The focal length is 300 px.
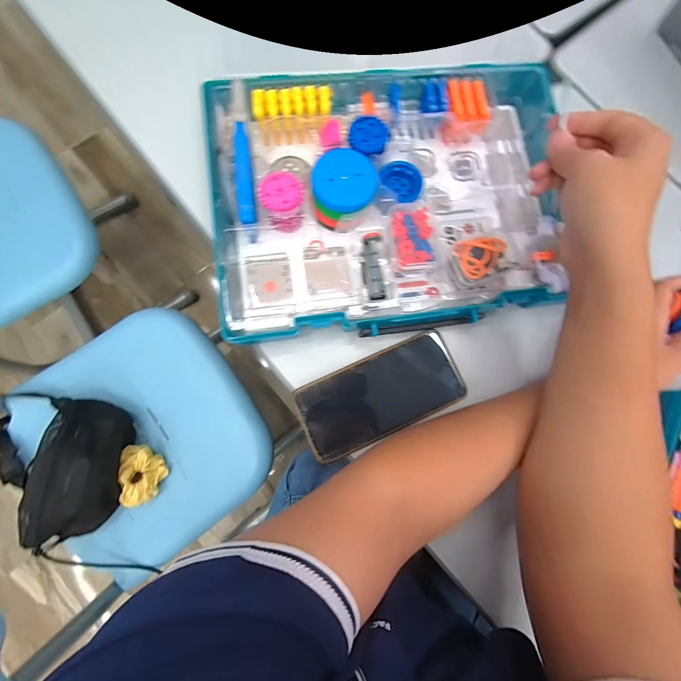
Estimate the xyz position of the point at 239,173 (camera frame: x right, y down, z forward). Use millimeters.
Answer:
(-90, -150, 272)

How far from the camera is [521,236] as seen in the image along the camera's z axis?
314 millimetres

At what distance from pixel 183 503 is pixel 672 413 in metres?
0.669

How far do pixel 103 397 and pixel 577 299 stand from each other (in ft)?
2.244

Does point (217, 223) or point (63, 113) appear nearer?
point (217, 223)

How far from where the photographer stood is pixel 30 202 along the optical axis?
0.569 m

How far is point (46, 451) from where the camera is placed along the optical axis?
1.376 feet

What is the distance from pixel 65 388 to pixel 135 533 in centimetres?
27.2

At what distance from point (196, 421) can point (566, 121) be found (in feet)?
2.095

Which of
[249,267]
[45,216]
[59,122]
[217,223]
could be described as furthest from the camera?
[59,122]

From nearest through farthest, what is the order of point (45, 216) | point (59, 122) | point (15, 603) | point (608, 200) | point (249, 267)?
point (608, 200), point (249, 267), point (45, 216), point (15, 603), point (59, 122)

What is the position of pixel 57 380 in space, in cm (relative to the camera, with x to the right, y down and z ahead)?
(-48.3, 6.9, 51.7)

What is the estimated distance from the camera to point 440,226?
329mm

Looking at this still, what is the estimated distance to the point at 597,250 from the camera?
21.0cm

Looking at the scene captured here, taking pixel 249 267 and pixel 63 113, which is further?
pixel 63 113

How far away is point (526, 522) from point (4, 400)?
759 mm

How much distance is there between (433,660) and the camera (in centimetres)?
20.3

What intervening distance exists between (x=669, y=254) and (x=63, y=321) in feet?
4.251

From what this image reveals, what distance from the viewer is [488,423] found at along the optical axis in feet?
0.832

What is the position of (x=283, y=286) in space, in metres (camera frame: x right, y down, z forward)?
(-0.058, -0.055, 0.309)

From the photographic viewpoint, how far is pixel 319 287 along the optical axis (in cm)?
30.8

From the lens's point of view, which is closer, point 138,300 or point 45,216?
point 45,216

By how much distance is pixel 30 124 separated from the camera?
2.982ft
